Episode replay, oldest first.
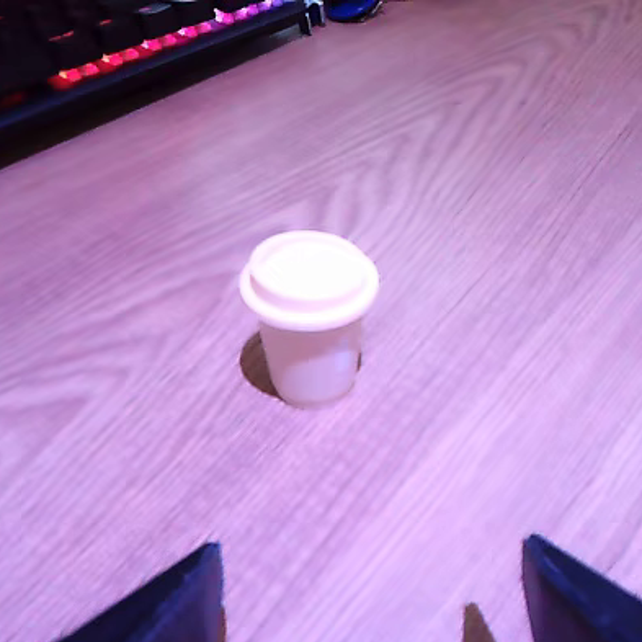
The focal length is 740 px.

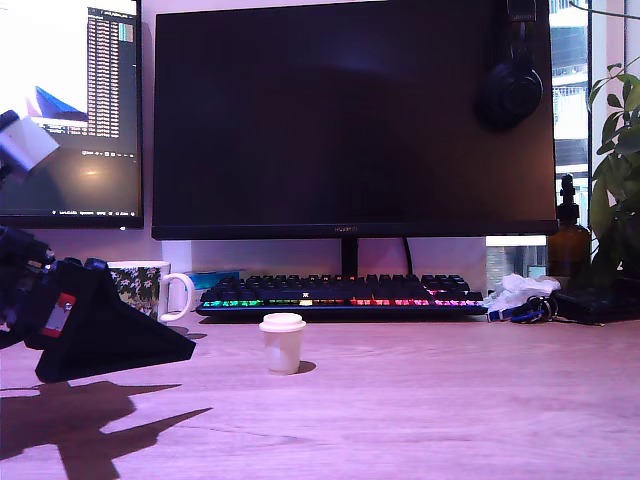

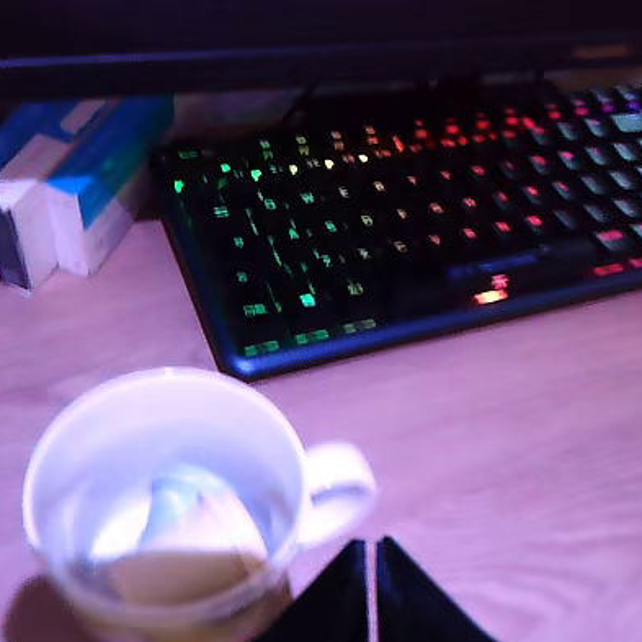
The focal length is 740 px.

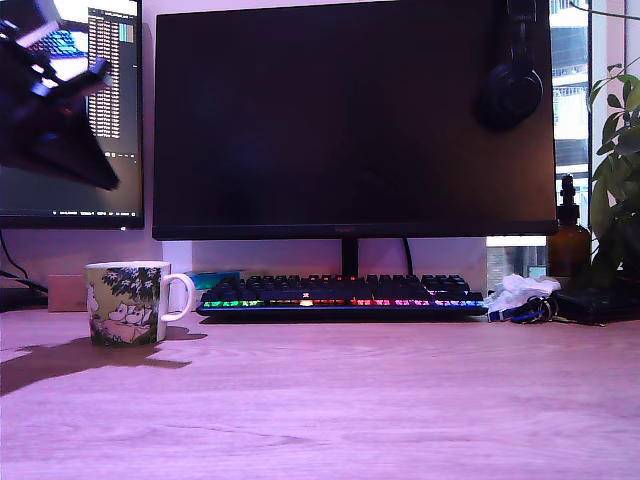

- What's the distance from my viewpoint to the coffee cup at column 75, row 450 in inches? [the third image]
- About 8.9 inches
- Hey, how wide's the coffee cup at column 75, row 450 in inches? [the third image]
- About 3.2 inches
